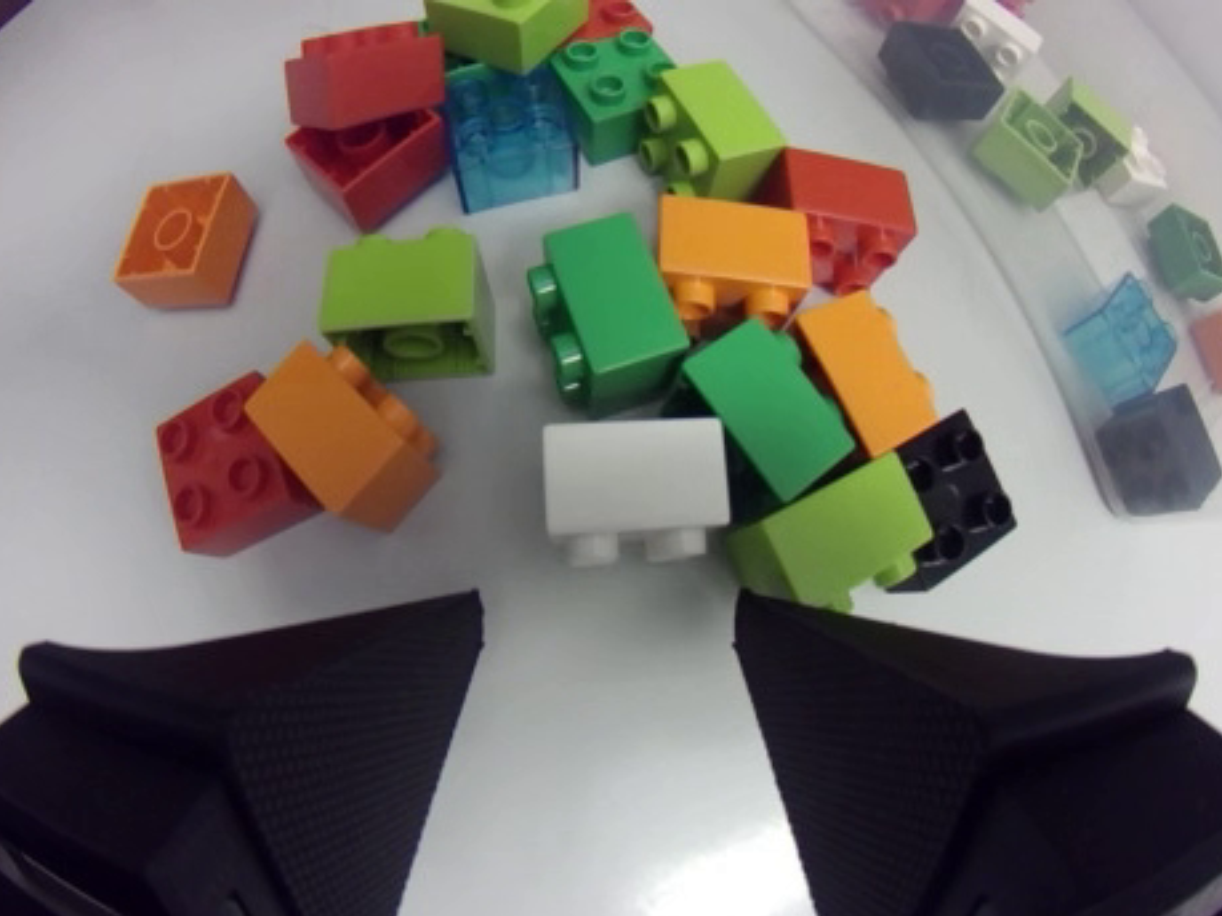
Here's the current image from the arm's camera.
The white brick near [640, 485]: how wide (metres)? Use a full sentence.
The white brick near [640, 485] measures 0.020 m across.
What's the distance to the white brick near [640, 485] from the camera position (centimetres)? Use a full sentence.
Along the camera's viewing axis, the white brick near [640, 485] is 10.3 cm out.
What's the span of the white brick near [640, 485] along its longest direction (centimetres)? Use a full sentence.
The actual length of the white brick near [640, 485] is close to 3.1 cm.
